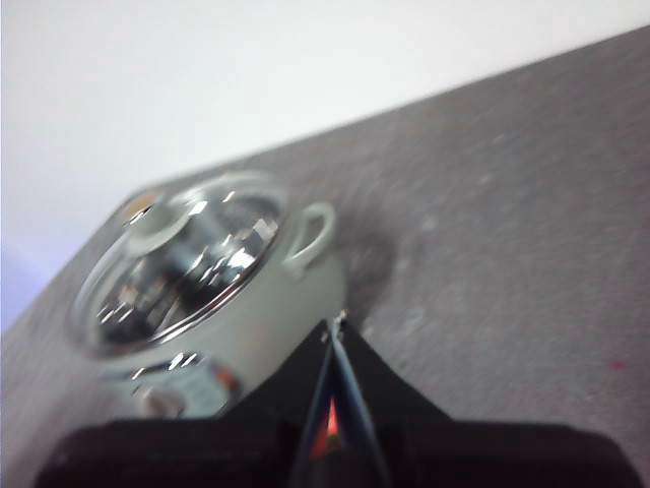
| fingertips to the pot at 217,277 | 43.3 centimeters |
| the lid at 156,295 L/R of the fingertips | Left |
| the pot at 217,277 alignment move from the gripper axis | Left by 13.6 centimeters and down by 16.3 centimeters |
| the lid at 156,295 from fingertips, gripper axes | Left by 19.7 centimeters, down by 17.0 centimeters and forward by 34.5 centimeters |
